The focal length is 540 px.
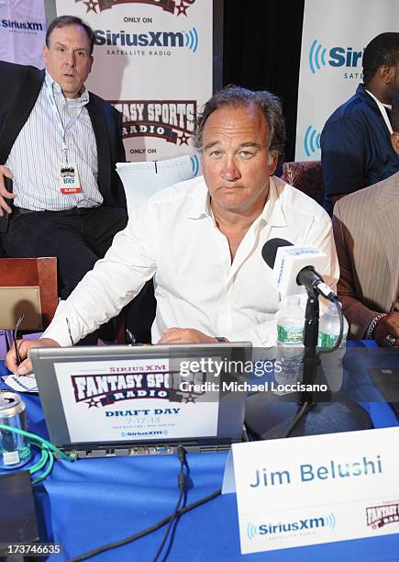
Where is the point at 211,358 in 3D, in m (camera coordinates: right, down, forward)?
(0.02, 0.13, 0.92)

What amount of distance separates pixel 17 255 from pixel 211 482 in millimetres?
2363

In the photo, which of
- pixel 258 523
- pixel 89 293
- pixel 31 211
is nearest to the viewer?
pixel 258 523

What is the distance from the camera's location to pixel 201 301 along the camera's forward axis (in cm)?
175

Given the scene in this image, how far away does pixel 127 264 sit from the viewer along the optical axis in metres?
1.74

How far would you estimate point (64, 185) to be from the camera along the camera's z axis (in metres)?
3.17

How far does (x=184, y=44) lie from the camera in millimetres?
3838

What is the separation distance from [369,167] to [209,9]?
1584 millimetres

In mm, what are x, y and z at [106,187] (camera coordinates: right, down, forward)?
(-566, -569, 3318)

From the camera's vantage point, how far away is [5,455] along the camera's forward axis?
102cm

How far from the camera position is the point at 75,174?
3184mm

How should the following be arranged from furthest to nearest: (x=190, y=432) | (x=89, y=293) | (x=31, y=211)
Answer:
(x=31, y=211)
(x=89, y=293)
(x=190, y=432)

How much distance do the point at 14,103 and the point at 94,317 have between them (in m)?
2.06

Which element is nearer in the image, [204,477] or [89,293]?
[204,477]

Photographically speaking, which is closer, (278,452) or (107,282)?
(278,452)

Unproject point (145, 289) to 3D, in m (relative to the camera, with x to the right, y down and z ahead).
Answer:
(-0.24, 0.04, 2.44)

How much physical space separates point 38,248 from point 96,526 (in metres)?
2.27

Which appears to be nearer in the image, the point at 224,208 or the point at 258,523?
the point at 258,523

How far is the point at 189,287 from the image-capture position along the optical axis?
1.75m

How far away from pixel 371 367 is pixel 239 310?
0.51m

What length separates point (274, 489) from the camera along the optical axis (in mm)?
853

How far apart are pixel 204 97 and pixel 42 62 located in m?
1.15

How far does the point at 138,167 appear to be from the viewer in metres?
2.71
